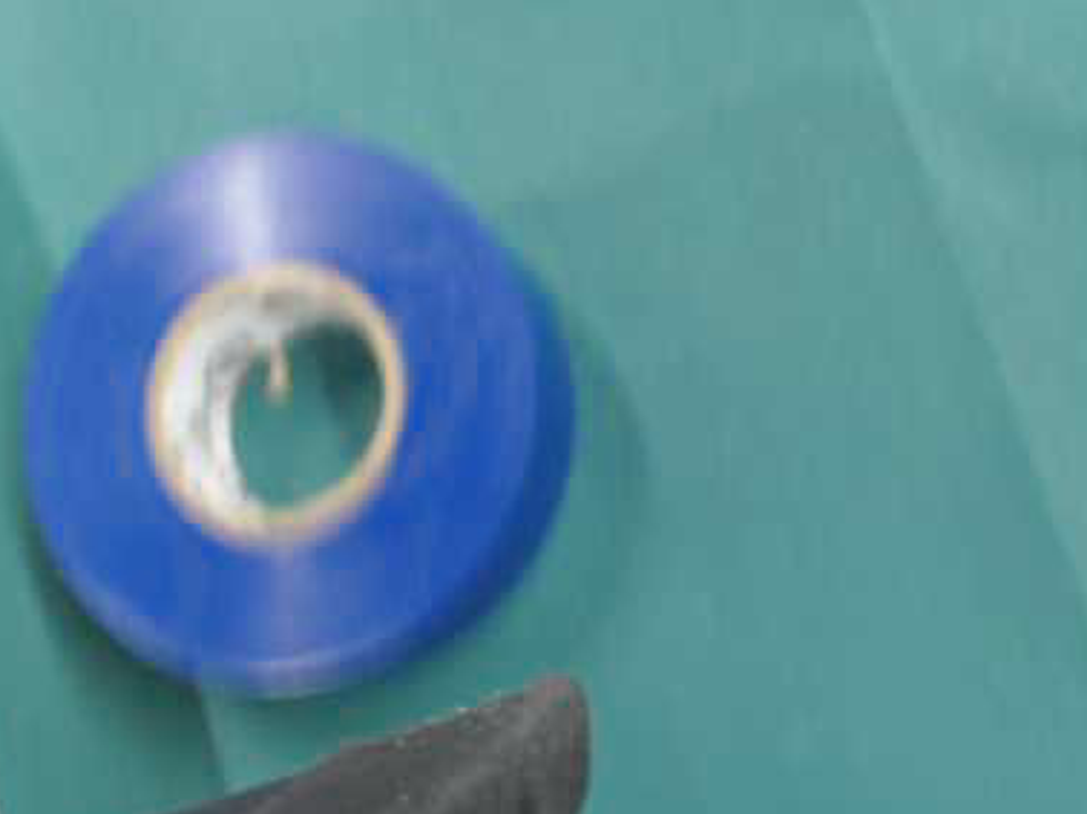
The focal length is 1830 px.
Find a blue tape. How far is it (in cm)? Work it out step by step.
Position in the image: (317, 611)
Endpoints: (70, 580), (505, 254)
Span in pixels = √((505 - 70)² + (580 - 254)²) = 544 px
Actual span ≈ 7.6 cm
Distance = focal length × actual span / span in pixels = 1830 × 7.6 / 544 = 25.6 cm
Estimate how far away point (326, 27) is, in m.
0.277
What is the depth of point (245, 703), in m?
0.267
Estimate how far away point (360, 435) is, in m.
0.270
